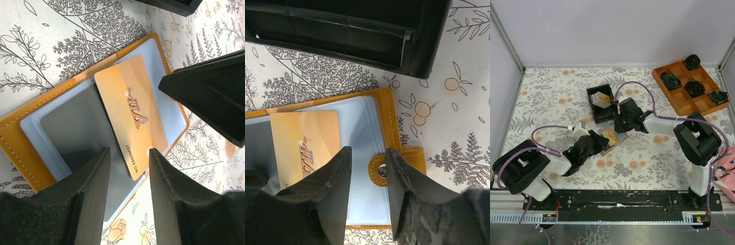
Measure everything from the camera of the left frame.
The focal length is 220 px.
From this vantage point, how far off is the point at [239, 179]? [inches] Somewhere near 13.8 inches.
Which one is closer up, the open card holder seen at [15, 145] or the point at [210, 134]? I'd say the open card holder seen at [15, 145].
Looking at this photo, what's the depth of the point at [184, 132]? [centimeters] It's about 23.8 centimeters away.
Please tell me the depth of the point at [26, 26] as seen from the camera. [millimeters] About 126 millimeters.
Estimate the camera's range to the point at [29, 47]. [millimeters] 128 millimeters, roughly.
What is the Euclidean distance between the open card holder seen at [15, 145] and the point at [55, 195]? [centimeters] I get 5.6 centimeters.
